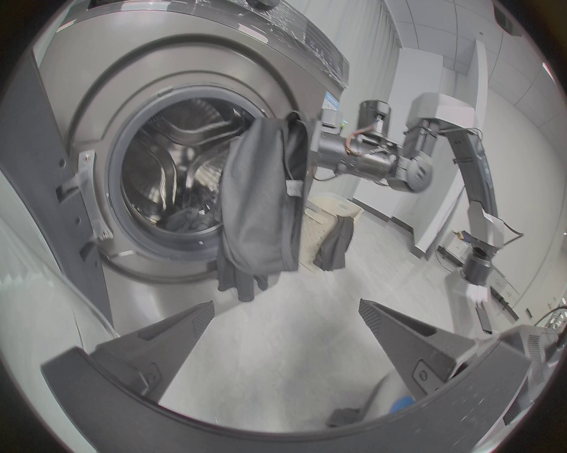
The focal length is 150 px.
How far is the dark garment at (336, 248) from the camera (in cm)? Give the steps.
Actual size: about 27.0 cm
Opposite edges: (326, 270), (351, 217)
Apparent size = sqrt((351 - 326)^2 + (270 - 217)^2) = 59 px
Depth = focal length * actual size / apparent size = 150 * 27.0 / 59 = 68.6 cm
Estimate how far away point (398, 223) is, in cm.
225.9
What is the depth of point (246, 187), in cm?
20.0
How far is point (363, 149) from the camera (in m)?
0.20
